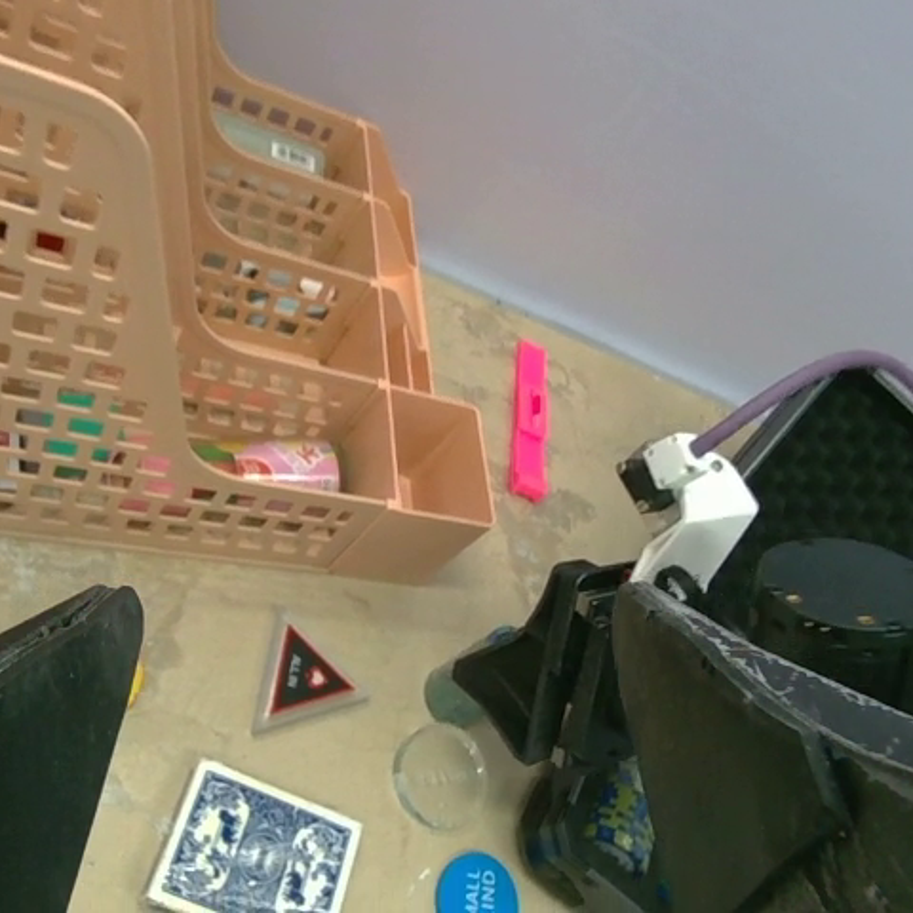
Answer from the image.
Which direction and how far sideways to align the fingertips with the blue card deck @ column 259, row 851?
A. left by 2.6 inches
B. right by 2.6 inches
A

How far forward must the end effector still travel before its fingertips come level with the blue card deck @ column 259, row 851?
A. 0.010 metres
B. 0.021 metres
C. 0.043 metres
C

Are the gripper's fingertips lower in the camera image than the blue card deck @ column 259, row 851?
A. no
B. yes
A

